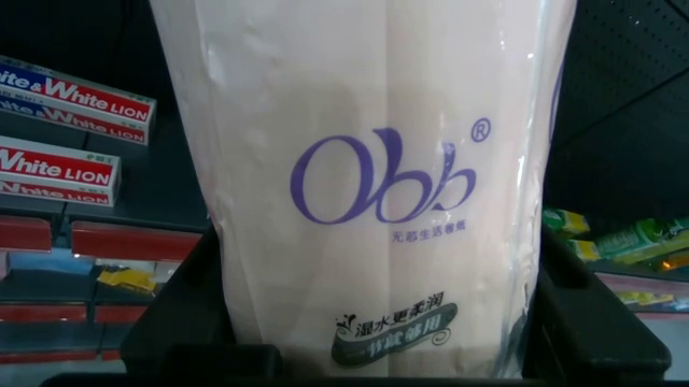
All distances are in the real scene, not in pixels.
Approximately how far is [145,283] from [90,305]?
0.094 m

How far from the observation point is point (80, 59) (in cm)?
43.0

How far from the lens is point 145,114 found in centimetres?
37.4

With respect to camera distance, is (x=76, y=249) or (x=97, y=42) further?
(x=97, y=42)

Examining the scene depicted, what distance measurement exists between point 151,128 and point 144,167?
0.043 metres

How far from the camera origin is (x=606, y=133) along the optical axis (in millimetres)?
627

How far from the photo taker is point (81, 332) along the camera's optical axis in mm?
690

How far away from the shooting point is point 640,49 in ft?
1.742

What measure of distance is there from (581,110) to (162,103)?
64.2 centimetres

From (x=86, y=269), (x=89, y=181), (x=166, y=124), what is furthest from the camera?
(x=86, y=269)

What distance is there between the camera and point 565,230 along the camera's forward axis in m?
0.640

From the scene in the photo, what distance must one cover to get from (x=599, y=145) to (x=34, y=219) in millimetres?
823

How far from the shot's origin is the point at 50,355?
696mm

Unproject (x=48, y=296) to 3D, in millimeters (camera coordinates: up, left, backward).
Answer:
(-184, 518, -631)

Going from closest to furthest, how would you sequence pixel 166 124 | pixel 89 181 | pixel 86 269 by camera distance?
pixel 89 181 < pixel 166 124 < pixel 86 269

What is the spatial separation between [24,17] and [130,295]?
0.491 metres

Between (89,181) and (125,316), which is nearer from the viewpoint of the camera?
(89,181)

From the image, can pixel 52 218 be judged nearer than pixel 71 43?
Yes

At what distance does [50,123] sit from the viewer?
1.186ft

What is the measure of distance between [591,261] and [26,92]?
84.7 centimetres

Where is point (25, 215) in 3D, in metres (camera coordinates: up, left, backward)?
(-0.021, 0.289, -0.325)

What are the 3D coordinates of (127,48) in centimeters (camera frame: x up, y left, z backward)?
(18.4, 27.4, -45.4)

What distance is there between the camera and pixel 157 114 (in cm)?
42.5
